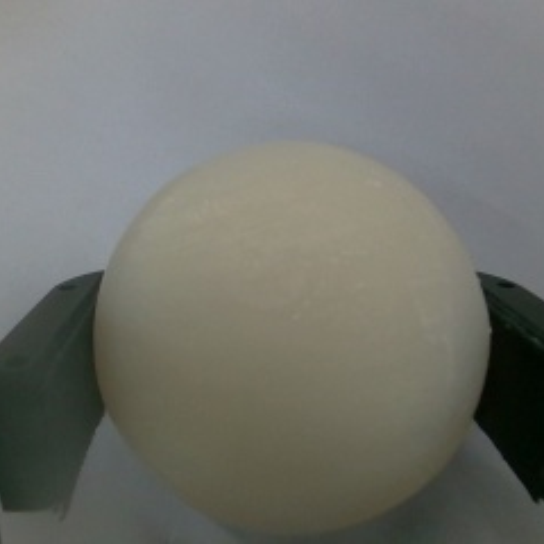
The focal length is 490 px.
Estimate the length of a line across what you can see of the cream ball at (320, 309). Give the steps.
Actual span ≈ 6.0 cm
Endpoints: (158, 472), (429, 201)
Apparent span = √((429 - 158)² + (472 - 201)²) = 383 px
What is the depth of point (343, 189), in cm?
7.4
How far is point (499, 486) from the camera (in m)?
0.106
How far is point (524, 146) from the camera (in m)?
0.121
